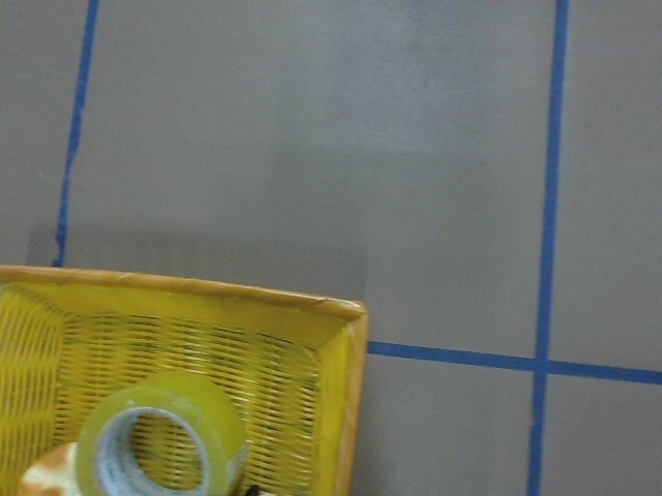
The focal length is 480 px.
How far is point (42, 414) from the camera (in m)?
0.38
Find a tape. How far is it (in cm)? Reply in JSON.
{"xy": [187, 398], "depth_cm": 33.9}
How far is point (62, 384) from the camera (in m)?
0.39
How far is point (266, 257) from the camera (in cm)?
39.6
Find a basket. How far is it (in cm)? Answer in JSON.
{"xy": [86, 333], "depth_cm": 39.3}
